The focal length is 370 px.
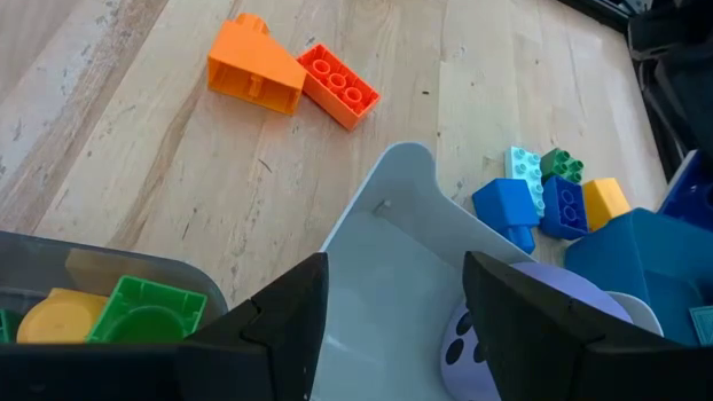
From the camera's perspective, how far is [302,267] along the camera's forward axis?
0.303 feet

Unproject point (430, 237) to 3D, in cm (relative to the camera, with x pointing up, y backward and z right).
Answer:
(-2.6, -25.8, 5.2)

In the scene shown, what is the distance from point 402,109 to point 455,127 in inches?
2.08

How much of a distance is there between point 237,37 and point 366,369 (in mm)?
231

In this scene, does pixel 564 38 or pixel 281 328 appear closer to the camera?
pixel 281 328

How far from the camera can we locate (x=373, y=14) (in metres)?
0.356

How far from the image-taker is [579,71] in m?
0.450

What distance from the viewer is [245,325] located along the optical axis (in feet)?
0.204

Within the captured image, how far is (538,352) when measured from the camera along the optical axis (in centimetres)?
6.8

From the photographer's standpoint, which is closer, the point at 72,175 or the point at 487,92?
the point at 72,175

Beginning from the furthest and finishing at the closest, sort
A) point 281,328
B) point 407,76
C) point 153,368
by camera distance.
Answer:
point 407,76
point 281,328
point 153,368

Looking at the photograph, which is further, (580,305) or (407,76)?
(407,76)

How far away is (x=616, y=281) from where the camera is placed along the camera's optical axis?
0.847 ft

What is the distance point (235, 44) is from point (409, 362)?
0.237 meters

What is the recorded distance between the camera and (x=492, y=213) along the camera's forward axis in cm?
28.4

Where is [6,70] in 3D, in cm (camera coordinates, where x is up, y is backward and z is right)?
(7.7, -21.9, -20.7)

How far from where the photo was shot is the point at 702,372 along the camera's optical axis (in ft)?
0.127

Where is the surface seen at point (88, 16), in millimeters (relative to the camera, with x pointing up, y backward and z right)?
(125, -252, -182)

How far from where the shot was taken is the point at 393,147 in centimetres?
19.0

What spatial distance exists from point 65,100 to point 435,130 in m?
0.264

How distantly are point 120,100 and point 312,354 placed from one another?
23.0cm

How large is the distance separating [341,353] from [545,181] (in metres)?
0.241

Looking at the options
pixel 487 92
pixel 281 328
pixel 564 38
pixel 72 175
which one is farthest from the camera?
pixel 564 38
